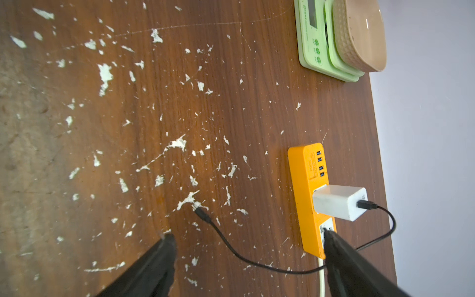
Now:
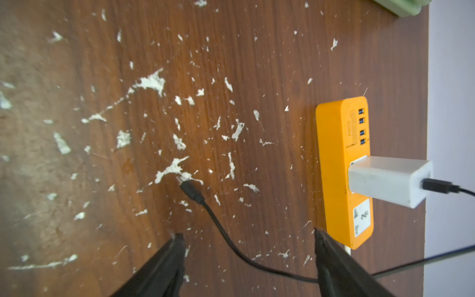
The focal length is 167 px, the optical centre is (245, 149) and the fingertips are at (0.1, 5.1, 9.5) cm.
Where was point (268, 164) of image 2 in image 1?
[254, 193]
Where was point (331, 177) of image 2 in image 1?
[301, 201]
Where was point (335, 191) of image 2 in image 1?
[305, 212]
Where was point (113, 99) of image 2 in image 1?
[155, 156]
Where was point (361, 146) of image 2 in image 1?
[321, 178]
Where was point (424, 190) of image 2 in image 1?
[359, 208]
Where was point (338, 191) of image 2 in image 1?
[307, 212]
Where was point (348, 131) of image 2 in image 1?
[310, 168]
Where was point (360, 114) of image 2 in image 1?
[318, 155]
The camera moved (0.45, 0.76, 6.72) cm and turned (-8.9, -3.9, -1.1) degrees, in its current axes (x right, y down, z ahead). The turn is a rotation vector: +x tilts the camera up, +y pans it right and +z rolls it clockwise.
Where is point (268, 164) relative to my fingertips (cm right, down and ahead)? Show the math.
Same point in image 1: (254, 193)
Lens distortion: small
Corrected for the turn = (254, 193) rotated by (8.9, 3.9, 1.1) degrees = (264, 167)
Shift in x = 264 - 268 = -4 px, too small to triangulate
Estimated depth ~ 16.6 cm
Right of the camera = (x - centre x) * depth / focal length = (268 - 245) * 16.6 / 167 = 2.3 cm
Down from the camera = (y - centre y) * depth / focal length = (164 - 149) * 16.6 / 167 = 1.5 cm
From the fingertips = (right, down, depth) - fingertips = (2.3, 1.5, 16.6) - (0.1, 5.1, 9.5) = (2.2, -3.6, 7.1) cm
If I closed now, would that point be between the fingertips? no
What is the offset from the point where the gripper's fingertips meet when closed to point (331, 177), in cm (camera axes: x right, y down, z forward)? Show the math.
Same point in image 1: (301, 201)
Lens distortion: small
Corrected for the turn = (301, 201) rotated by (8.9, 3.9, 1.1) degrees = (311, 176)
Shift in x = 311 - 331 = -20 px
Pixels from centre = 311 - 245 = 66 px
Depth = (focal length * move right - pixels from centre * move ahead) / shift = (167 * 0.45 - 66 * 6.72) / (-20) = (75.15 - 443.52) / (-20) = -368.37 / (-20) = 18.4 cm
Right of the camera ~ 9.4 cm
Down from the camera ~ 2.8 cm
From the fingertips = (right, down, depth) - fingertips = (9.4, 2.8, 18.4) - (0.1, 5.1, 9.5) = (9.3, -2.3, 8.9) cm
If I closed now, would that point be between the fingertips? no
